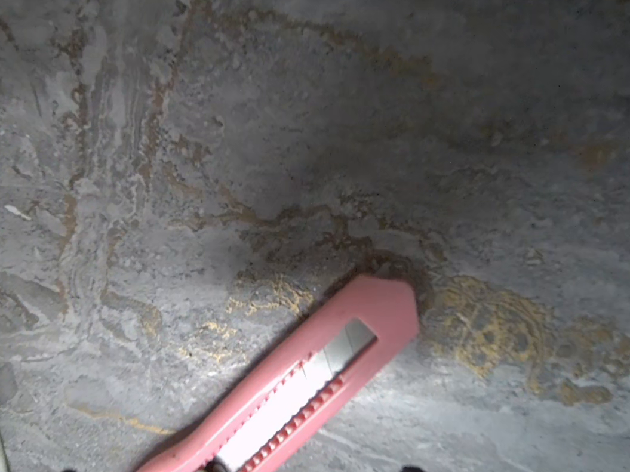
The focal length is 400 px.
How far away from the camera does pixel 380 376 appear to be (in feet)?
0.456

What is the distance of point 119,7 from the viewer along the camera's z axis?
126 millimetres

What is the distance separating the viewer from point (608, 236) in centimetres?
12.8

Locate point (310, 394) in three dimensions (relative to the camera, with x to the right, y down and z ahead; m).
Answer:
(-0.002, 0.050, 0.132)

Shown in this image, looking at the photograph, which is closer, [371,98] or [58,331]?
[371,98]

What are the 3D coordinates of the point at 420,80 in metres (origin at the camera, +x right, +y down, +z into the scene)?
(0.028, -0.041, 0.124)

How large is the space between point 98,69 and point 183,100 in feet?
0.106

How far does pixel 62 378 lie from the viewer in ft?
0.492

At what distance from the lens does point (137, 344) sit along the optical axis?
14.5cm

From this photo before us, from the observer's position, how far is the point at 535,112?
0.407 feet

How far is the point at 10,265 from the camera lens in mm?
143

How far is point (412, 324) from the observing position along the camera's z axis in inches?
5.05

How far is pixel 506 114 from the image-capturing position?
124 mm

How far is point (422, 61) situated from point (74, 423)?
182 millimetres

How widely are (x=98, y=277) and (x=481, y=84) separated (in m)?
0.139

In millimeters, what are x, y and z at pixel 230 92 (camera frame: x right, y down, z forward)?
(-28, -42, 128)

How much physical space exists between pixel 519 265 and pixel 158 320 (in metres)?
0.120

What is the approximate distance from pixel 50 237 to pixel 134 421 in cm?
7.7

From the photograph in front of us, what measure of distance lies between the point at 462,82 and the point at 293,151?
50 mm

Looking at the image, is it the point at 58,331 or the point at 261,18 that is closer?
the point at 261,18
